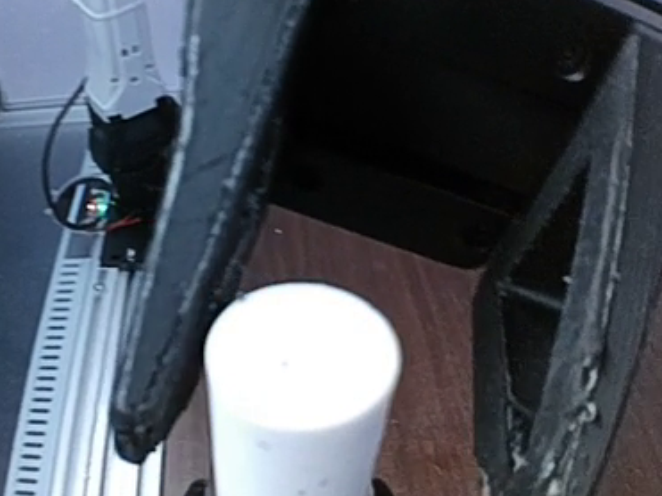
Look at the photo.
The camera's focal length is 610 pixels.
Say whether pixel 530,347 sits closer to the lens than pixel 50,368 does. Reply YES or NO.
YES
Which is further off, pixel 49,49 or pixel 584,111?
pixel 49,49
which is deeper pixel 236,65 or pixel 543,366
pixel 543,366
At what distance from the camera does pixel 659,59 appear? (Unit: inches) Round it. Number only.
3
